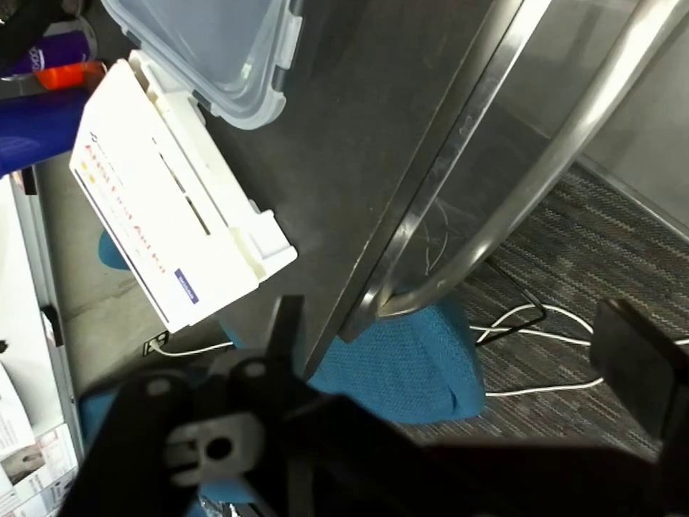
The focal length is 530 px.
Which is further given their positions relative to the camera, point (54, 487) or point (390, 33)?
point (54, 487)

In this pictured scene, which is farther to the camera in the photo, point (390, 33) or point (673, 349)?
point (390, 33)

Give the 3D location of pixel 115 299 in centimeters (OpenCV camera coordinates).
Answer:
(-62.6, 11.3, 145.6)

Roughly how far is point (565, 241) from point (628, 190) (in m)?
0.20

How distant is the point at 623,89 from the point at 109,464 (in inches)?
14.05

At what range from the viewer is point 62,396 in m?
1.55

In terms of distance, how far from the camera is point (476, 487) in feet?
0.24

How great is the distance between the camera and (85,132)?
0.51 metres

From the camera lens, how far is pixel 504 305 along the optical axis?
4.953 ft

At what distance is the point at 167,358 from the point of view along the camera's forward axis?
1833 millimetres

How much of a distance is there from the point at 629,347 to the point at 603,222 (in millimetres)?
1209

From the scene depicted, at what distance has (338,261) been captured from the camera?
45.9cm

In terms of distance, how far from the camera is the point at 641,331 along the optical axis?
134 millimetres

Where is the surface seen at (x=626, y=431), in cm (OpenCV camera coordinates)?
(76.7, 47.0, 142.0)

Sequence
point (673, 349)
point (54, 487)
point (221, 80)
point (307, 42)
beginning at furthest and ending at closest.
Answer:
point (54, 487) > point (307, 42) > point (221, 80) > point (673, 349)

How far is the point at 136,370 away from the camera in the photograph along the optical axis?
5.868 ft

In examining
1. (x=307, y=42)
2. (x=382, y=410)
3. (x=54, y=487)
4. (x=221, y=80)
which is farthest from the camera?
(x=54, y=487)

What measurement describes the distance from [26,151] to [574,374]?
139.4cm

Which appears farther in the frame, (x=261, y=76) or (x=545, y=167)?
(x=545, y=167)

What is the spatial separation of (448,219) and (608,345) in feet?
0.96

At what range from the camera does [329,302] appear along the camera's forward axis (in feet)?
1.62

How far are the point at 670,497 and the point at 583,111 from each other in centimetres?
32.6

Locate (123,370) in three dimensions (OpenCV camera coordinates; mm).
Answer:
(-721, 366, 1732)
